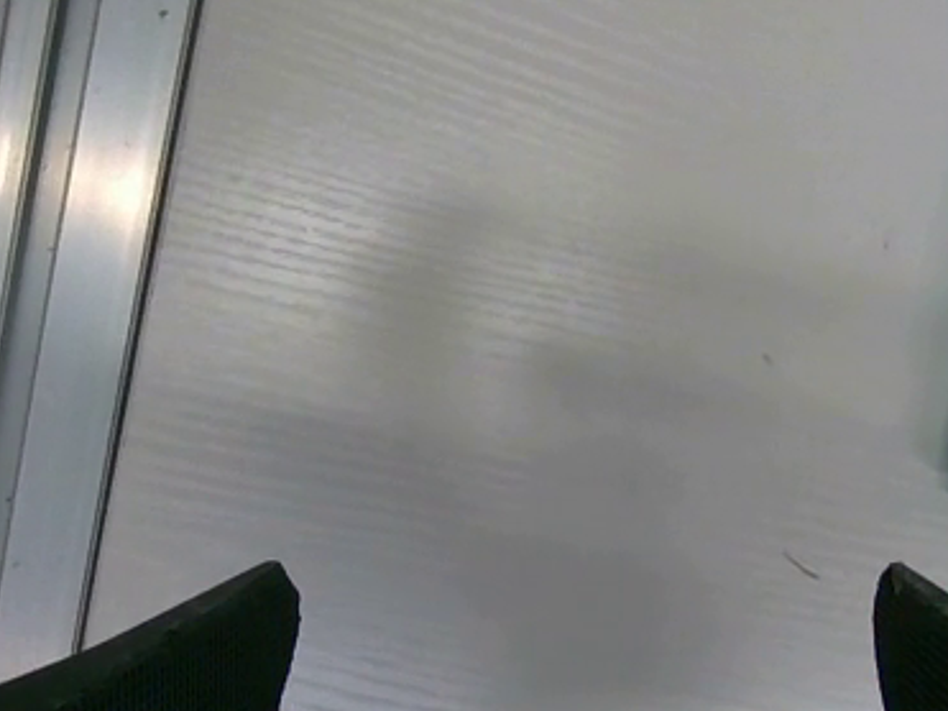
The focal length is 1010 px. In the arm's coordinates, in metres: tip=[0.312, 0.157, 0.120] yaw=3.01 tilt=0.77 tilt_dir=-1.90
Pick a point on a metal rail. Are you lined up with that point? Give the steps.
Metal rail: pixel (34, 280)
Going straight down, the gripper lands at: (516, 478)
Error right in the picture ≈ -0.109 m
Error up in the picture ≈ 0.048 m
Picture right, in the arm's axes = (cos(yaw), sin(yaw)) = (cos(3.01), sin(3.01)) = (-0.991, 0.131)
Picture up, in the arm's axes = (-sin(yaw), cos(yaw)) = (-0.131, -0.991)
Move = error right × picture right + error up × picture up = -0.109 × (-0.991, 0.131) + 0.048 × (-0.131, -0.991) = (0.102, -0.062) m
Goal = tip + move = (0.312, 0.157) + (0.102, -0.062) = (0.414, 0.095) m
Length of the move = √(0.102² + (-0.062)²) = 0.119 m
Lined up (within 0.02 m)? 0.119 ≥ 0.02, so no
